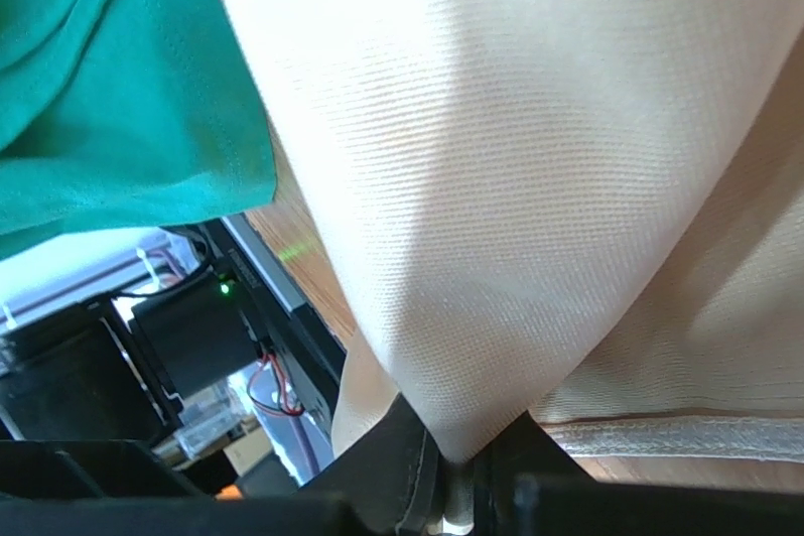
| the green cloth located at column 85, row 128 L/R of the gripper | Left |
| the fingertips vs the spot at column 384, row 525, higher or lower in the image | Higher |
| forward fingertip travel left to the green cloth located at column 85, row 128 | 84 millimetres |
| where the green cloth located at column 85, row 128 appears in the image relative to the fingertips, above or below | Above |
